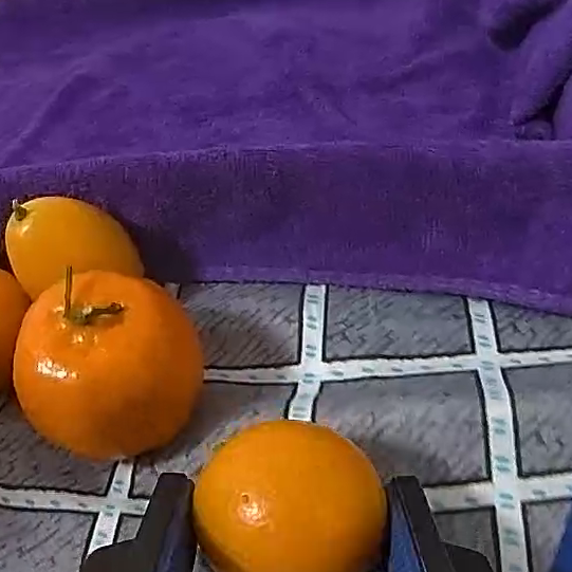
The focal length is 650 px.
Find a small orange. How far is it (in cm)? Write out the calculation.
Pixel: (290, 514)
Edge pixels: (193, 508), (386, 524)
Span in pixels = √((386 − 193)² + (524 − 508)²) = 194 px
Physical span ≈ 3.2 cm
Distance from the camera = focal length × physical span ÷ span in pixels = 650 × 3.2 ÷ 194 = 10.7 cm
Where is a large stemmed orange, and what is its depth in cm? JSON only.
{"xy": [108, 366], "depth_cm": 12.7}
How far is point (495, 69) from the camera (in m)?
0.231
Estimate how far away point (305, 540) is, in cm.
9.8
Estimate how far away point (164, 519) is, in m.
0.097
